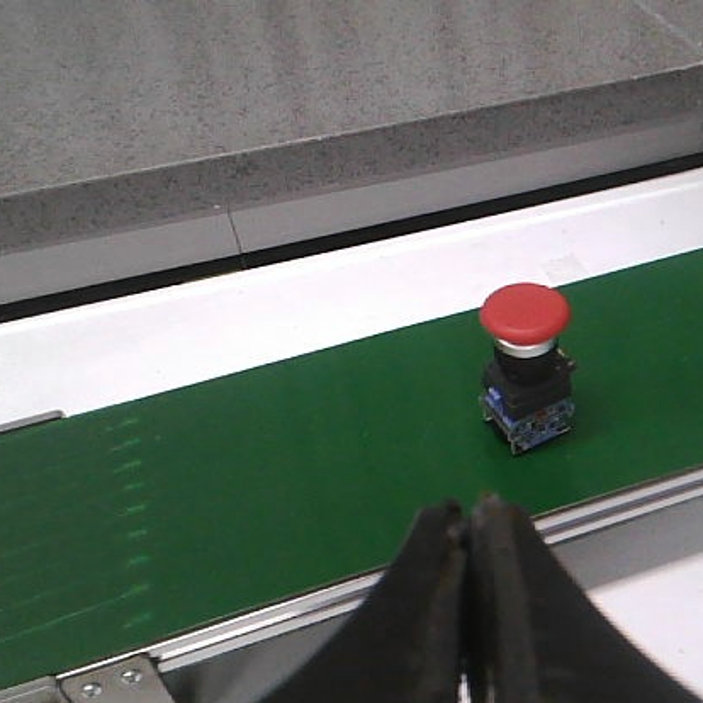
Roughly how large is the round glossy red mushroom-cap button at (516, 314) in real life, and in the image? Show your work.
True size ≈ 3.7 cm
Endpoints: (481, 314), (569, 314)
Size in the image = 569 - 481 = 88 px
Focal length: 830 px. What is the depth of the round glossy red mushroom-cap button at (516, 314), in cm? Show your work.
Depth = focal length × true size / size in the image = 830 × 3.7 / 88 = 34.9 cm
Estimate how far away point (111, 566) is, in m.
0.359
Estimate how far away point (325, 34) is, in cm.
70.5
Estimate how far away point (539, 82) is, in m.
0.612
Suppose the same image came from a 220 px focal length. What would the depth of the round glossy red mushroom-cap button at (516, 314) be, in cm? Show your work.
Depth = focal length × true size / size in the image = 220 × 3.7 / 88 = 9.2 cm
